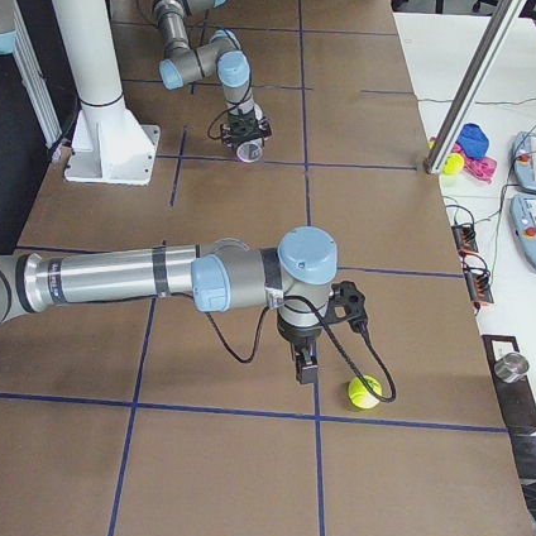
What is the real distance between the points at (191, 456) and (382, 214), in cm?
85.2
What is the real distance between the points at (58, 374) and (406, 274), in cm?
89.9
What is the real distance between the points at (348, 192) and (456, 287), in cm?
40.8
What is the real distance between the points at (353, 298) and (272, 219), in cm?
64.3
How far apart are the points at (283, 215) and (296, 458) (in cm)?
66.7
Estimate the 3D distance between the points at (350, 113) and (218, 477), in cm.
126.7
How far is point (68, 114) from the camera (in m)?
1.37
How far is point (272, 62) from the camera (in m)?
1.79
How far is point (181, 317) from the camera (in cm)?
114.7
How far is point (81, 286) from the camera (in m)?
0.73
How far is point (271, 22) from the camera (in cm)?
196.5
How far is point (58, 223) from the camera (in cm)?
131.8
